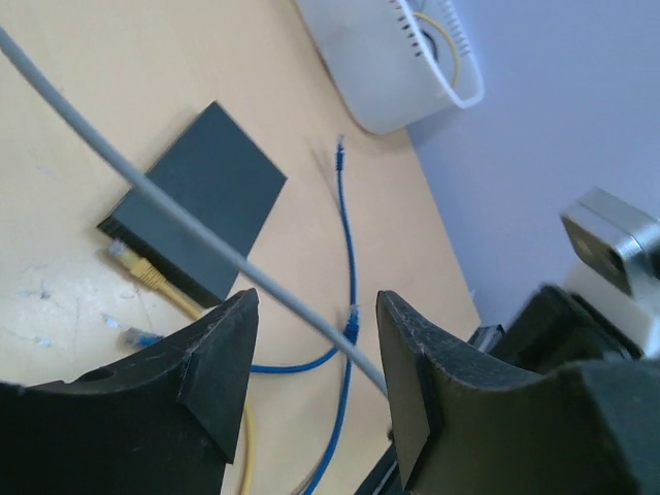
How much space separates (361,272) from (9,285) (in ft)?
1.148

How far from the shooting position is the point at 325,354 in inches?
15.99

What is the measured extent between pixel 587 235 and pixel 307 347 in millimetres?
266

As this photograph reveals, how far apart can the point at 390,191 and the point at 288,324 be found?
1.066ft

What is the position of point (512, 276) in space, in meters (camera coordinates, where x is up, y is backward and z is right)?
(-0.044, -0.761, 0.339)

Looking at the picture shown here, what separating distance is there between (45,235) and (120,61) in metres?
0.164

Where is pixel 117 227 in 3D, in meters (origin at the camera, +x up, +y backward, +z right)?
(0.017, -0.264, -0.142)

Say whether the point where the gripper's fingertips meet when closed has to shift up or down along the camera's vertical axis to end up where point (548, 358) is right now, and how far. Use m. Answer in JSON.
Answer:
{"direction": "down", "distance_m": 0.039}

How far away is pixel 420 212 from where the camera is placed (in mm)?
693

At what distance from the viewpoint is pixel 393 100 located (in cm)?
55.4

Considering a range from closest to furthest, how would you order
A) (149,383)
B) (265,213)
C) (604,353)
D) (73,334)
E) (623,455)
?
1. (623,455)
2. (149,383)
3. (604,353)
4. (73,334)
5. (265,213)

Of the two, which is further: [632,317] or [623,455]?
[632,317]

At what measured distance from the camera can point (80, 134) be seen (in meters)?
0.273

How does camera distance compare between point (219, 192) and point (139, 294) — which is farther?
point (219, 192)

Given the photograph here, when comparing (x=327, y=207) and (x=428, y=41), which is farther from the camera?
(x=428, y=41)

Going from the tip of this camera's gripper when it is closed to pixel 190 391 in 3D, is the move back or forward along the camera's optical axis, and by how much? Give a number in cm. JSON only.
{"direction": "back", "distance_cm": 7.2}

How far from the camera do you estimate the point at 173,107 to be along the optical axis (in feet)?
1.153

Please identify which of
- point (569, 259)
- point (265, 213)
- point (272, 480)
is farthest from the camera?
point (569, 259)

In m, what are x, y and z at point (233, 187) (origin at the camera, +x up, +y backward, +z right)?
(0.057, -0.344, -0.085)

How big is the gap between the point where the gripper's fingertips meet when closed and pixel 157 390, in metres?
0.088

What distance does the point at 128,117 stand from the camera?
31.4cm

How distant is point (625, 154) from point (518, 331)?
0.566 metres

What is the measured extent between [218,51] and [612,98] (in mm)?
583

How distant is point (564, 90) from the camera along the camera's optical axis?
64.4 centimetres

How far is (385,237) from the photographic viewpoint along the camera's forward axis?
57.2 centimetres

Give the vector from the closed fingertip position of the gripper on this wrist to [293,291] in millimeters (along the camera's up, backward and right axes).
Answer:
(-21, -248, -33)

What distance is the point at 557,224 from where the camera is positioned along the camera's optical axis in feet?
2.285
